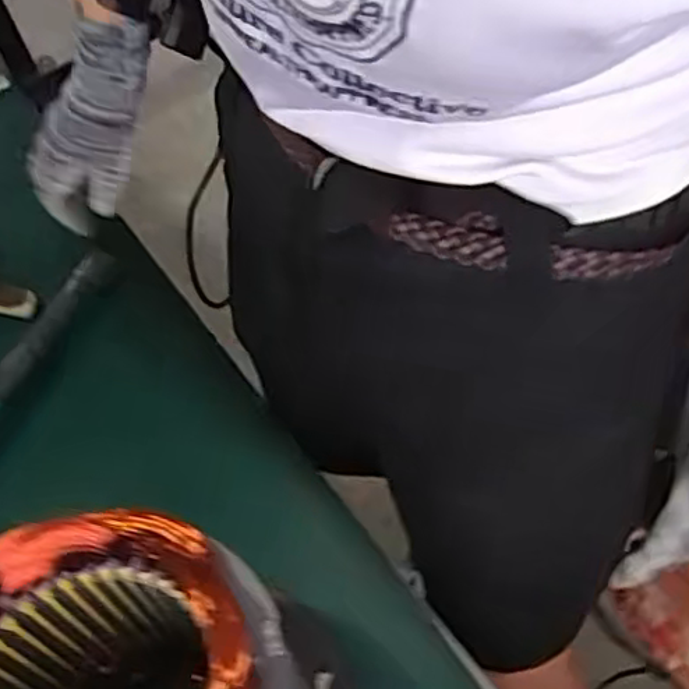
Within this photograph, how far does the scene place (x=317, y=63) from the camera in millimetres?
293

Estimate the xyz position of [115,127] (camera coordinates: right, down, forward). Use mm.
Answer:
(-153, -143, 569)

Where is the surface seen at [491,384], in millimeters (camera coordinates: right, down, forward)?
(77, 22, 437)

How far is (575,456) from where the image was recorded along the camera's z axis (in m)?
0.455

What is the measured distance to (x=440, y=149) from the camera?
34.5cm

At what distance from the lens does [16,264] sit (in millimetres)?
750

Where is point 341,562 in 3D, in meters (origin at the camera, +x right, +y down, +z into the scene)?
(-0.002, 0.128, 0.478)

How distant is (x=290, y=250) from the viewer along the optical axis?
1.541 ft

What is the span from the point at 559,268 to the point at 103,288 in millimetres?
349

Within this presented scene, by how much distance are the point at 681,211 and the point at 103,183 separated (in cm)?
38.8

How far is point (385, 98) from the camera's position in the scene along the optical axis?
29.6cm

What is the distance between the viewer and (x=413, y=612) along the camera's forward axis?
46.2 centimetres

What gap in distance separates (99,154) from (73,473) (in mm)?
215

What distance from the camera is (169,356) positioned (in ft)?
1.951

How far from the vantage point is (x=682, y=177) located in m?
0.368
